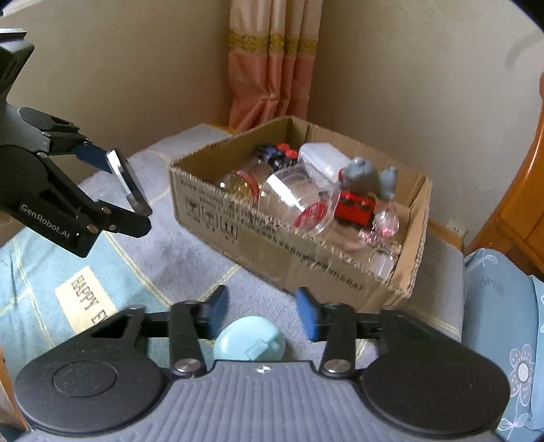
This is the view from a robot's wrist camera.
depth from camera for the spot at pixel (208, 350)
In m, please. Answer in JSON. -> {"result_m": 0.191}
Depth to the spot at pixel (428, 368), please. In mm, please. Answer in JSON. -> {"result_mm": 47}
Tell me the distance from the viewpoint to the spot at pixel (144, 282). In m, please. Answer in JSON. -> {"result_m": 0.225}
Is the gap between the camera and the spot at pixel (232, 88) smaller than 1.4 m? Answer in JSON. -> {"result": true}
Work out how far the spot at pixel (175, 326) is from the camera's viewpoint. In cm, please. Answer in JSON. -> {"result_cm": 7.6}
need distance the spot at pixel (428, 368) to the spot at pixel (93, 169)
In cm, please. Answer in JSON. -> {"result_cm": 68.3}
